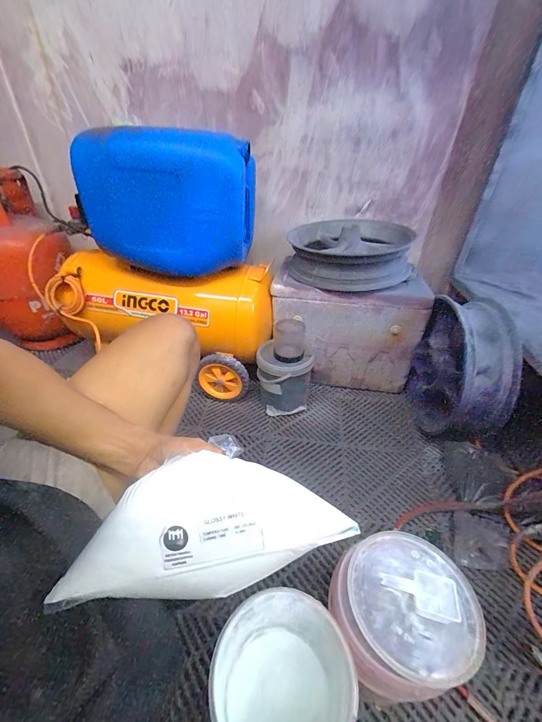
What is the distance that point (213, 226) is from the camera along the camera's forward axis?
0.774 meters

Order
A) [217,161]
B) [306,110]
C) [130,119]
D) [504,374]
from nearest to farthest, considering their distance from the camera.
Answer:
1. [504,374]
2. [217,161]
3. [306,110]
4. [130,119]

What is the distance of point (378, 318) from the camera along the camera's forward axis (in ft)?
2.652

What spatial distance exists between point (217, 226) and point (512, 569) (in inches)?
37.04

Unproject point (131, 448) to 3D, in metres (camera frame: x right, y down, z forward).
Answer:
(-0.163, 0.102, 0.358)

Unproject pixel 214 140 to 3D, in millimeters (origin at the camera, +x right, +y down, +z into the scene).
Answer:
(-129, -502, 698)

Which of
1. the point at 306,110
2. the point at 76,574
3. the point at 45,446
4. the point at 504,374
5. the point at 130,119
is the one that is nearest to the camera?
the point at 76,574

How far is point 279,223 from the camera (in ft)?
3.457

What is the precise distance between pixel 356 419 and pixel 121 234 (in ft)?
2.631

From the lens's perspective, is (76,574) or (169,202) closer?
(76,574)

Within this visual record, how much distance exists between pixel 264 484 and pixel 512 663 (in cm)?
55.0

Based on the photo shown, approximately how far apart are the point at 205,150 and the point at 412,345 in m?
0.701

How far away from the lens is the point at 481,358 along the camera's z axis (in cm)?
64.9

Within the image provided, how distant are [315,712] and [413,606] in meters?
0.204

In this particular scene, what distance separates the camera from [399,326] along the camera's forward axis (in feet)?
2.657

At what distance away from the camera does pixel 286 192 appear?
97.1 cm

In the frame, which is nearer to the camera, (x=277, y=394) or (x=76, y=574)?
(x=76, y=574)

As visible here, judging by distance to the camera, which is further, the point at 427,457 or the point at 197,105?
the point at 197,105

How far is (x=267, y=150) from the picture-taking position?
0.919m

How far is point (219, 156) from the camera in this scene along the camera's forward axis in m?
0.698

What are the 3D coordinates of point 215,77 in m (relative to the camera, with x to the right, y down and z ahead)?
(-0.157, -0.804, 0.868)

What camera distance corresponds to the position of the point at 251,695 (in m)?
0.428

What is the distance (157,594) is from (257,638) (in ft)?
1.111
